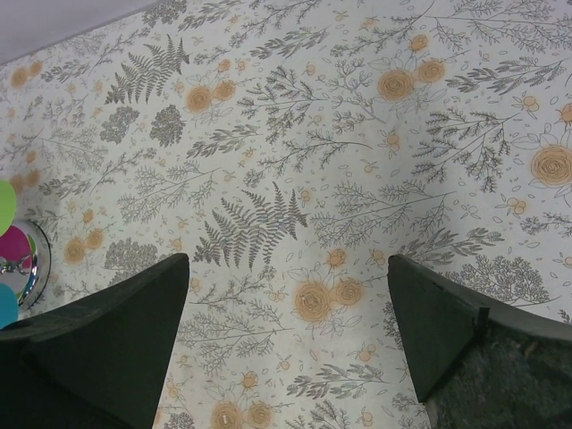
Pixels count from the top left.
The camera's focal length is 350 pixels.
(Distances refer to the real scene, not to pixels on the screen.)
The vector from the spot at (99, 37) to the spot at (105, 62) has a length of 5.1 centimeters.
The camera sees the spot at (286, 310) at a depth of 40.2 centimeters.
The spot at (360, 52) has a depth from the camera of 42.4 centimeters.
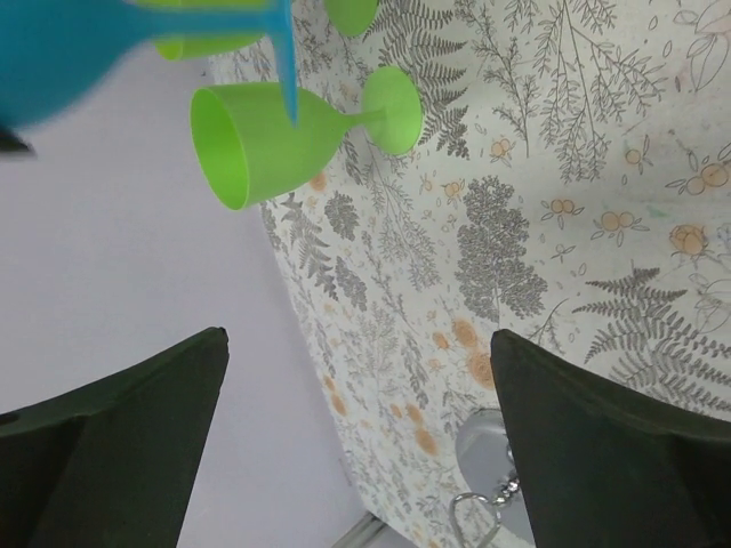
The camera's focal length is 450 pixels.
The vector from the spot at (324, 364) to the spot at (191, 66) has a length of 48.5 centimeters.
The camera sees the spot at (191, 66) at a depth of 63.1 centimeters.
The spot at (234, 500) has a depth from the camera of 68.6 centimeters.
